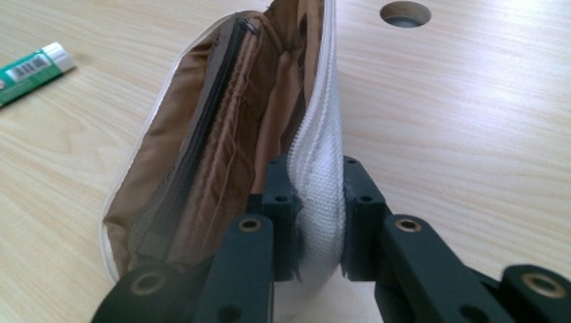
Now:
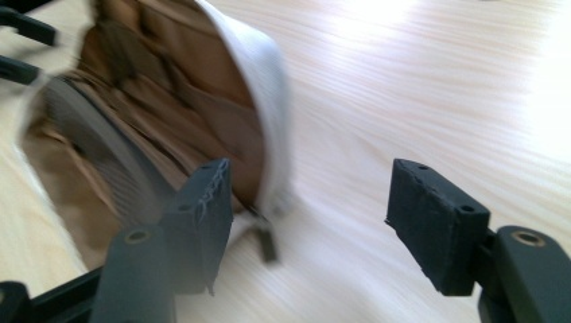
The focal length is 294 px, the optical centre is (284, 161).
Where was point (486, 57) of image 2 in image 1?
[414, 102]
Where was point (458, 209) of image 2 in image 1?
on the gripper
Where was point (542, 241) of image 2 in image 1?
on the gripper
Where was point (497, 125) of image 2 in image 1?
[429, 196]
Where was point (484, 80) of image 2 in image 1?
[413, 133]
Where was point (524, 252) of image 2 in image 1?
on the gripper
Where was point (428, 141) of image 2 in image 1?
hidden
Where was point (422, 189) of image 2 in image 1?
on the gripper
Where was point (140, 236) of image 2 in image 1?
on the gripper
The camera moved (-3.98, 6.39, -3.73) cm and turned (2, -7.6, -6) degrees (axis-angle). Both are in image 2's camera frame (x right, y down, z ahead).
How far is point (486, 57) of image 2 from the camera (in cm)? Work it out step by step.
Same point in image 1: (414, 102)
Lens distortion: small
Without the rotation = (414, 102) rotated by (-2, 7.6, 6) degrees = (468, 126)
Shift in y = 126 - 57 = 69 px
Pixels from centre = 126 - 161 = -35 px
Depth = (focal length × move down - pixels from centre × move ahead) / shift = (294 × 6.39 - (-35) × (-3.73)) / 69 = (1878.66 - 130.55) / 69 = 1748.11 / 69 = 25.3 cm
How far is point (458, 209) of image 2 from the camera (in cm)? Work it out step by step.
Same point in image 1: it moves with the camera, so can't triangulate
Depth by eye ≈ 6.9 cm
